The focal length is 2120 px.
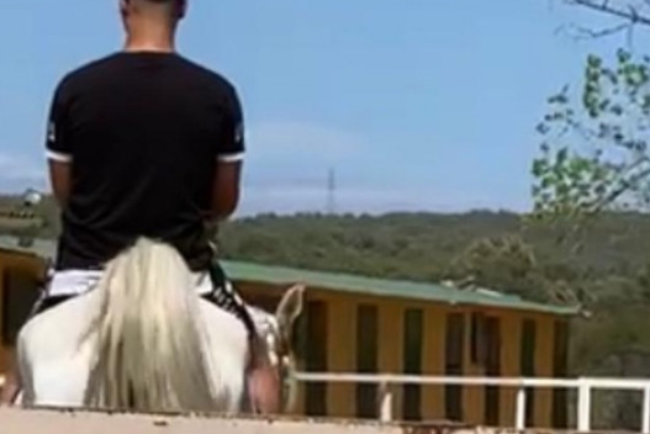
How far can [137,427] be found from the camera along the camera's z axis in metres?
4.54

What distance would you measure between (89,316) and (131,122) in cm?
57

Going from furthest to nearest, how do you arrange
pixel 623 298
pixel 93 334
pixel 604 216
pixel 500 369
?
1. pixel 623 298
2. pixel 500 369
3. pixel 604 216
4. pixel 93 334

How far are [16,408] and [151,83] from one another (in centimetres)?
104

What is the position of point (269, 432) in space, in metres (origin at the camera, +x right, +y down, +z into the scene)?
(-0.12, 0.45, 4.43)

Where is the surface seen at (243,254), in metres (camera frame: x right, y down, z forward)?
(-2.59, 1.20, 67.69)

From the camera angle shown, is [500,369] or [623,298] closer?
[500,369]

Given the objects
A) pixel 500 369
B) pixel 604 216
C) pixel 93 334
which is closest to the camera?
pixel 93 334

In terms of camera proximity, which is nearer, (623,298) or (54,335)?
(54,335)

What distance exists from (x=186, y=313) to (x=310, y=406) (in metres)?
26.2

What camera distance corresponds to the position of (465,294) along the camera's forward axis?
42.1 meters

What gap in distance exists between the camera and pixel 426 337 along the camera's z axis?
38.2 metres

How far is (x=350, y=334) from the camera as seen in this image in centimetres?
3525

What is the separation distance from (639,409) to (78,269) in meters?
29.9

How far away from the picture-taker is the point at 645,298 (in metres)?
67.4

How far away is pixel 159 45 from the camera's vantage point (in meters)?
5.50

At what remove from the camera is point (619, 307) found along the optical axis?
64.5 metres

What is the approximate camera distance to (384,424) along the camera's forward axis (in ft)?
14.2

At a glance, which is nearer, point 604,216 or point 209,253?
point 209,253

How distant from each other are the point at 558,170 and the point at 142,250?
2886 cm

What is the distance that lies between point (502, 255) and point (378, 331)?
42563 millimetres

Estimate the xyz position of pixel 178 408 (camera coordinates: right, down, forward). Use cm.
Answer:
(-34, 44, 493)

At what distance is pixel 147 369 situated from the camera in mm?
4934
